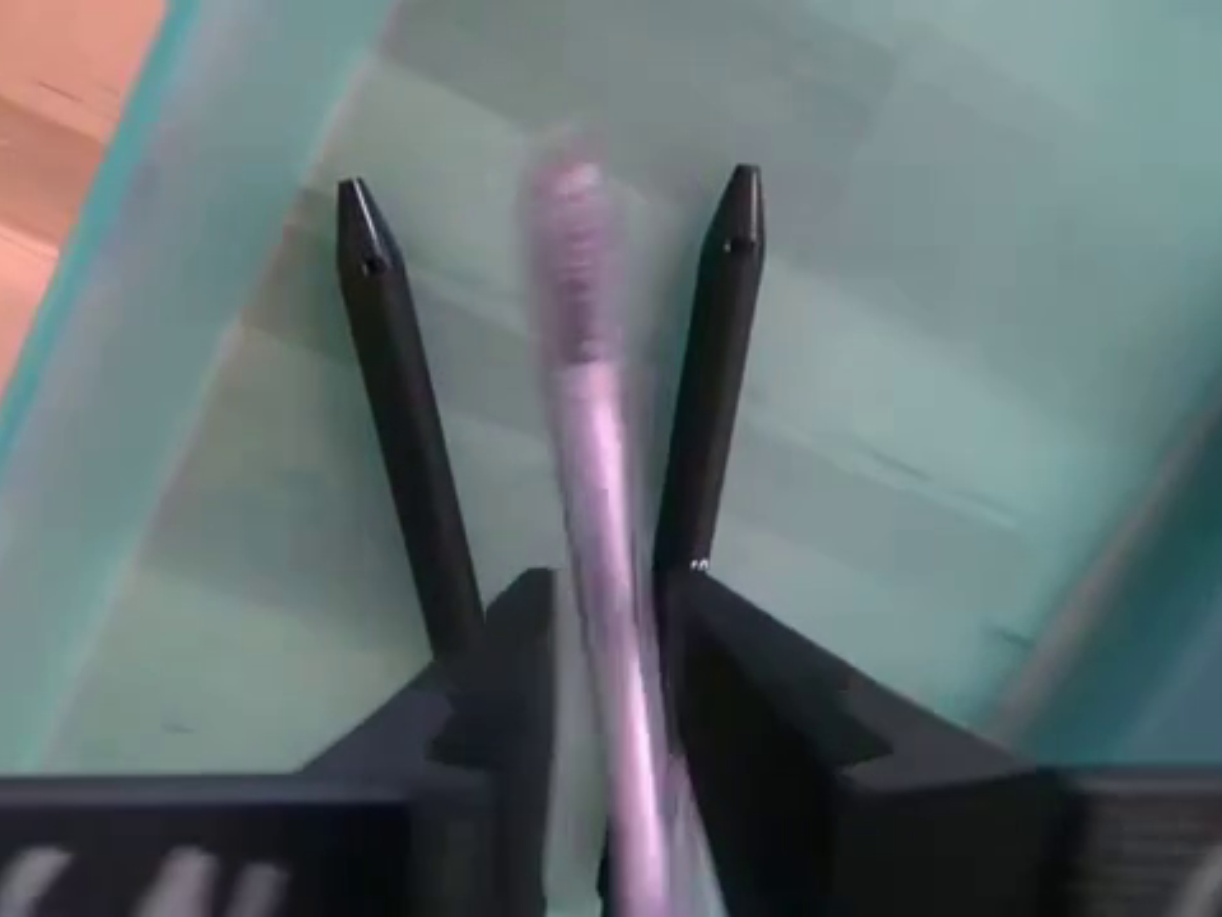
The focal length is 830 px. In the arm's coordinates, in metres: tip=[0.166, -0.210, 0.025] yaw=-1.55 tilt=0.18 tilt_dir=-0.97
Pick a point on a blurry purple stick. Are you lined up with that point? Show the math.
Blurry purple stick: at (589, 434)
Where the gripper would land: (574, 519)
Gap right in the picture ≈ 0.002 m
Gap up in the picture ≈ 0.015 m
Picture right, in the arm's axes = (cos(yaw), sin(yaw)) = (cos(-1.55), sin(-1.55)) = (0.021, -1.000)
Picture up, in the arm's axes = (-sin(yaw), cos(yaw)) = (1.000, 0.021)
Move = gap right × picture right + gap up × picture up = 0.002 × (0.021, -1.000) + 0.015 × (1.000, 0.021) = (0.015, -0.002) m
Target = tip + move = (0.166, -0.210) + (0.015, -0.002) = (0.181, -0.212) m
Distance to move = √(0.015² + (-0.002)²) = 0.015 m
Lined up (within 0.02 m)? 0.015 < 0.02, so yes
